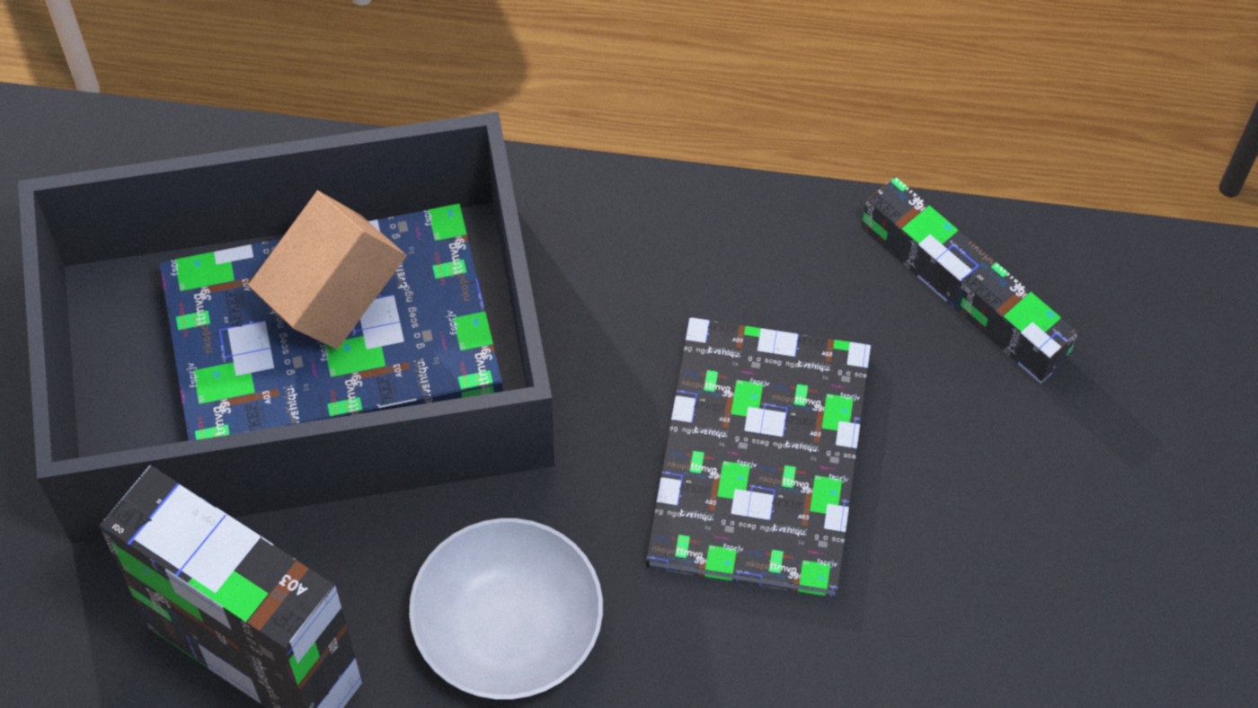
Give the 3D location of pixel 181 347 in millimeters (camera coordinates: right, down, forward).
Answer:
(-355, -5, 1779)

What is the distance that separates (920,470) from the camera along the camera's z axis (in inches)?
70.00

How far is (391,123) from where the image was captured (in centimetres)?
290.8

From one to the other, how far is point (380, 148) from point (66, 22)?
1.136 m

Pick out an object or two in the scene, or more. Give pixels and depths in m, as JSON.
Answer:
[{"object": "book", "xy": [314, 378], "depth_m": 1.767}]

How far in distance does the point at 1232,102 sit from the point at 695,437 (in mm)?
1435

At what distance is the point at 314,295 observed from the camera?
67.39 inches

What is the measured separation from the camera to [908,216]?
6.021 ft

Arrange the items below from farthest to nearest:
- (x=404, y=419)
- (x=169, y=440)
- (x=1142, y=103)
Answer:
(x=1142, y=103), (x=169, y=440), (x=404, y=419)

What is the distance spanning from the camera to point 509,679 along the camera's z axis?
5.519 ft

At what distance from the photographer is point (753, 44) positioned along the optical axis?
2974 millimetres

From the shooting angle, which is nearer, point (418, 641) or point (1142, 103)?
point (418, 641)

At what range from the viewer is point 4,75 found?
2.937m

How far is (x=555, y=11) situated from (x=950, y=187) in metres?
0.578

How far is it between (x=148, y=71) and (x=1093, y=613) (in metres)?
1.669

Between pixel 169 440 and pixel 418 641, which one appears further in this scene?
pixel 169 440

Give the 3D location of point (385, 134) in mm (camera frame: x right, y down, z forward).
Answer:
(-193, -174, 1778)

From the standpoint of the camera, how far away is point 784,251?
73.68 inches
